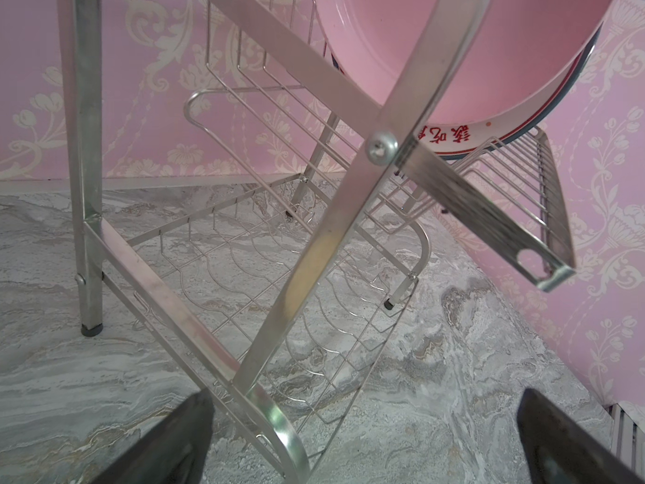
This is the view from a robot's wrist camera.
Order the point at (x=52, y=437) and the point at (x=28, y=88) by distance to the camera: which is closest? The point at (x=52, y=437).
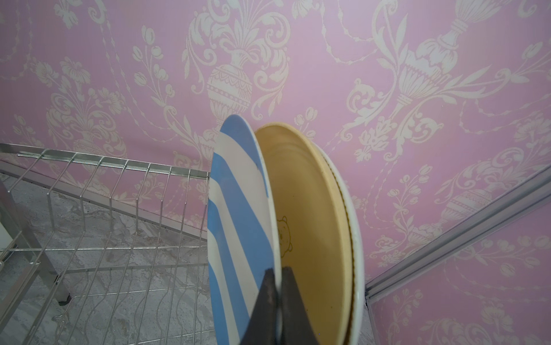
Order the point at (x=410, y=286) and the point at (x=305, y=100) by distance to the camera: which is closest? The point at (x=305, y=100).
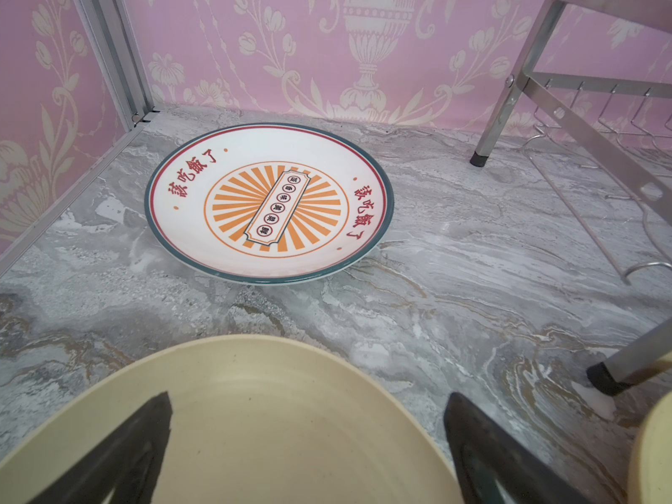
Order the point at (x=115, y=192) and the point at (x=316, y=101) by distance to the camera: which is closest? The point at (x=115, y=192).
